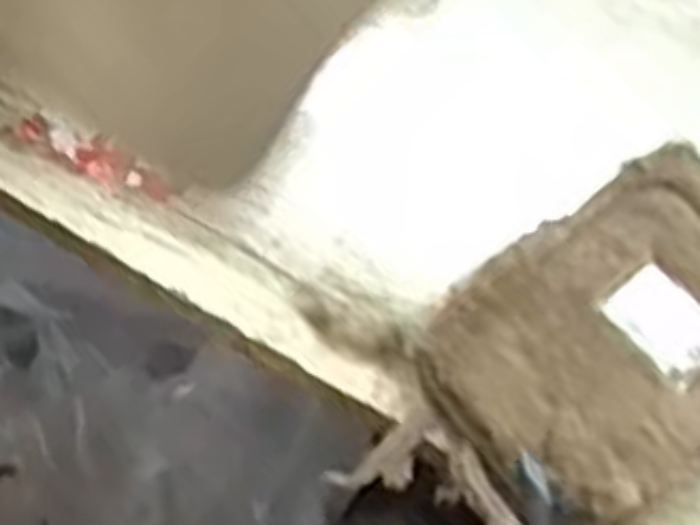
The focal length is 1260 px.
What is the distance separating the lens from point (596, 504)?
403 millimetres

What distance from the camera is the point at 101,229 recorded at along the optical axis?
42.8 cm

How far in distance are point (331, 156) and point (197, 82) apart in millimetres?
146

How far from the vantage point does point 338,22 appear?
321 mm

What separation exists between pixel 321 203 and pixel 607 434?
0.391 ft

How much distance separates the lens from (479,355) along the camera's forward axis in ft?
1.39

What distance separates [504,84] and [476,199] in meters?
0.05

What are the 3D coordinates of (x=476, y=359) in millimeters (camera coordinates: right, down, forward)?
(39, 31, 421)

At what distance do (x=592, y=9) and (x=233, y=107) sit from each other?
9.06 inches

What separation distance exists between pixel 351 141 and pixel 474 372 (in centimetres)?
9.7

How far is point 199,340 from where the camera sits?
777 mm

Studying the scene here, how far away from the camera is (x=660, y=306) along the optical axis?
1.457ft

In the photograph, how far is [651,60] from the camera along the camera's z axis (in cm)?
50.2

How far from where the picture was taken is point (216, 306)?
1.393 feet

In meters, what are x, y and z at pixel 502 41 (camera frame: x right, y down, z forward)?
(0.054, -0.082, 0.494)

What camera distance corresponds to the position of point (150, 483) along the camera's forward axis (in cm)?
68.8

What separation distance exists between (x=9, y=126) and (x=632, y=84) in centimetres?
22.8

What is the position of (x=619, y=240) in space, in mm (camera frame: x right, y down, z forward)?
(87, -7, 451)
